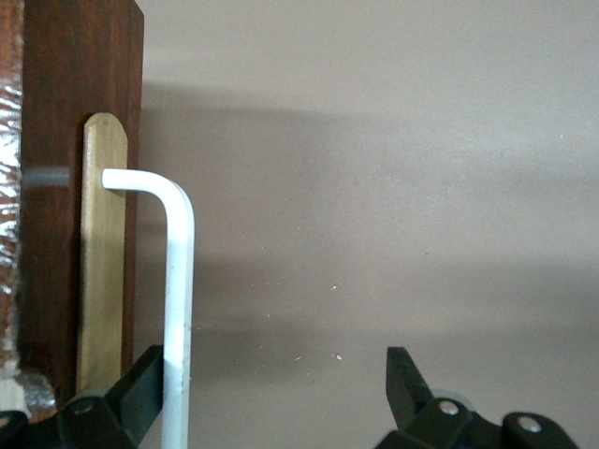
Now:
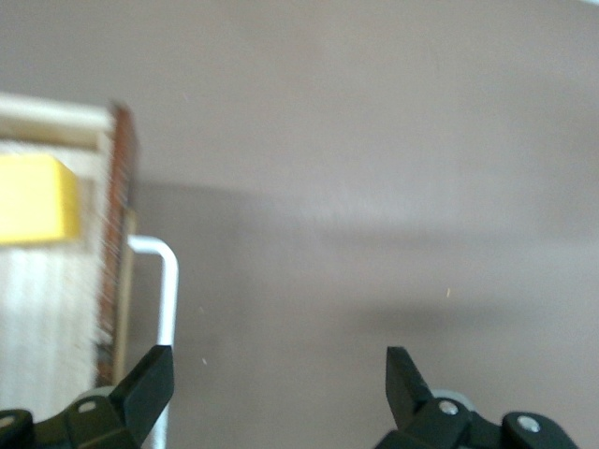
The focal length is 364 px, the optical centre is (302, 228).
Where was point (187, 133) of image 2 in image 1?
[310, 35]
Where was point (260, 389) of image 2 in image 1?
hidden
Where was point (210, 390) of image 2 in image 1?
[348, 397]
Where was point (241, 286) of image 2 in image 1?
[391, 257]
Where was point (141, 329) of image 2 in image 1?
[258, 311]
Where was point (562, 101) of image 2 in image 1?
out of view
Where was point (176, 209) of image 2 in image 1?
[298, 146]
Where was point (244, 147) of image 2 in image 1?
[393, 49]
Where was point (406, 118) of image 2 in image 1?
out of view
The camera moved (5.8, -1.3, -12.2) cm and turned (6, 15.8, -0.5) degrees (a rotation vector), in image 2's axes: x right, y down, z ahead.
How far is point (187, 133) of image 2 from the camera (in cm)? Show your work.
Same point in image 1: (310, 35)
Lens distortion: small
Without the rotation = (310, 35) rotated by (-6, -15.8, 0.5) degrees = (211, 76)
Shift in y = 76 - 133 = -57 px
Pixels from centre = 76 - 228 = -152 px
Depth = (focal length * move down - pixels from centre * move ahead) / shift = (364 * (-1.3) - (-152) * (-12.2)) / (-57) = (-473.2 - 1854.4) / (-57) = -2327.6 / (-57) = 40.8 cm
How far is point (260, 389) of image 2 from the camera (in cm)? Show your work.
Same point in image 1: hidden, so can't triangulate
Depth: about 40.2 cm
